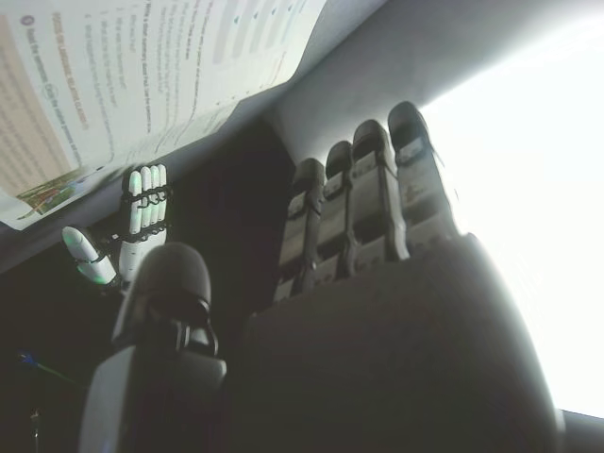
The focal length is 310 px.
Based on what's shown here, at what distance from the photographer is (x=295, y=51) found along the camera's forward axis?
0.274 meters

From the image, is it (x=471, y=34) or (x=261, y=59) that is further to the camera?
(x=471, y=34)

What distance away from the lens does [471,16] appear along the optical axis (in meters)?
0.358

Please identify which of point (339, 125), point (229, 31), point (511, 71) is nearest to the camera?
point (229, 31)

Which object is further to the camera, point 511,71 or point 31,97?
point 511,71

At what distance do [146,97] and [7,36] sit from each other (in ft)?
0.278

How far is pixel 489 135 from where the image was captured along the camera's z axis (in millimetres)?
417

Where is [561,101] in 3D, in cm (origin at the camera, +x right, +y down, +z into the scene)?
(27.4, -16.1, 35.2)

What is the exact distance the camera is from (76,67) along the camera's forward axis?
142mm

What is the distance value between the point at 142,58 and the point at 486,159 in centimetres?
42.4

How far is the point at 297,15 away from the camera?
232 mm

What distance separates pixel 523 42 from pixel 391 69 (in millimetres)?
166

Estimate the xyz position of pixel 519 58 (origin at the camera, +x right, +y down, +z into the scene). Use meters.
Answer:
(0.226, -0.211, 0.353)

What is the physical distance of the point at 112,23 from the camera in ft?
0.443

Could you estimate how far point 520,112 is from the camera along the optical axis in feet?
1.252

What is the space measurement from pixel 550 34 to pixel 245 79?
326mm

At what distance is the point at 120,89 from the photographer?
0.565 ft

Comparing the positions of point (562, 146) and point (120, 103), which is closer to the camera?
point (120, 103)

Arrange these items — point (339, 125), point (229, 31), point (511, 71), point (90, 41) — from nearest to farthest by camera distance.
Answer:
point (90, 41)
point (229, 31)
point (511, 71)
point (339, 125)

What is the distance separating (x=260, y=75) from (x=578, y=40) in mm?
331

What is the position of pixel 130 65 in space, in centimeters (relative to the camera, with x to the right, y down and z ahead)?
(-10.2, -9.3, 16.3)

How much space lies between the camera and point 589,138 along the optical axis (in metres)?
0.353

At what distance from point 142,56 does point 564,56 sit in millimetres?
406
